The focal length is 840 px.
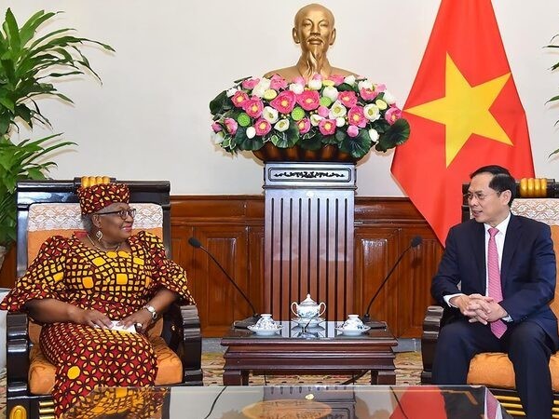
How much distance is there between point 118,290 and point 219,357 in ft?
6.28

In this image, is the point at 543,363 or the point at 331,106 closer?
the point at 543,363

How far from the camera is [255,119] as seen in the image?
349 centimetres

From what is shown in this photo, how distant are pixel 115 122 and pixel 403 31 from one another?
1.85 m

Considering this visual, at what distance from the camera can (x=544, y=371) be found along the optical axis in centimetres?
283

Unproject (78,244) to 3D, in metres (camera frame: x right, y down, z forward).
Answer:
(-0.75, 0.13, 3.17)

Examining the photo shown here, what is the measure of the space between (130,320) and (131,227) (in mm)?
374

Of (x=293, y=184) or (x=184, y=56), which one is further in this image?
(x=184, y=56)

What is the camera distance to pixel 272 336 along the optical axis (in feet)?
9.65

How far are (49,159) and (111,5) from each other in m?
1.01

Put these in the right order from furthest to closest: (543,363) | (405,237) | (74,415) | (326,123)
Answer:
(405,237) > (326,123) > (543,363) > (74,415)

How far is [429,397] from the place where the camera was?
2387 mm

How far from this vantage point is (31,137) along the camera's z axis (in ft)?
17.1

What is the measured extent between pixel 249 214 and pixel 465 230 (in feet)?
6.35

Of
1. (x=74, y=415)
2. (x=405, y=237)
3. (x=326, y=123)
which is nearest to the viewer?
(x=74, y=415)

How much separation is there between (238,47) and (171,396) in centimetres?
312

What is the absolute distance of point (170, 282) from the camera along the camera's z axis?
10.4 feet

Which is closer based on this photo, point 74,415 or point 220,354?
point 74,415

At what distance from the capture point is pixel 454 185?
4.66 m

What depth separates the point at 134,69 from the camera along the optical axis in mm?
5155

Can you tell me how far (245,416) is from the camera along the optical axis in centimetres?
225

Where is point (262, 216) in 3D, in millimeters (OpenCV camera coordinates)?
(-103, 42, 5023)

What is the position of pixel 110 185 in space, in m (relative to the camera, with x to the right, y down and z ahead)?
(-0.64, -0.09, 3.23)
